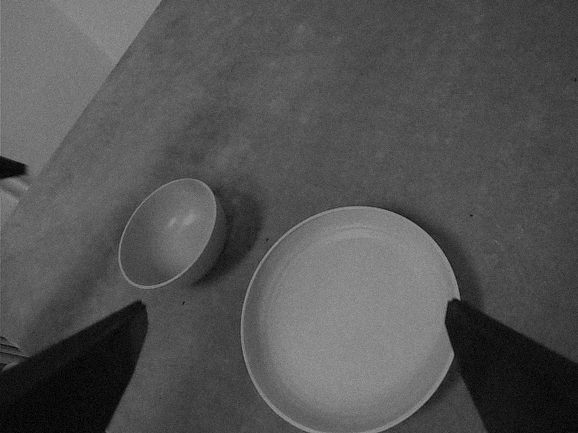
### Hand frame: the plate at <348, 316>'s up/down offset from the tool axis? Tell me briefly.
15 centimeters down relative to the gripper axis.

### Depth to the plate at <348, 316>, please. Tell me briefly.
37 centimeters.

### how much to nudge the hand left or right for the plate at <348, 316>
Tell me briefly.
Looks like 5 centimeters to the right.

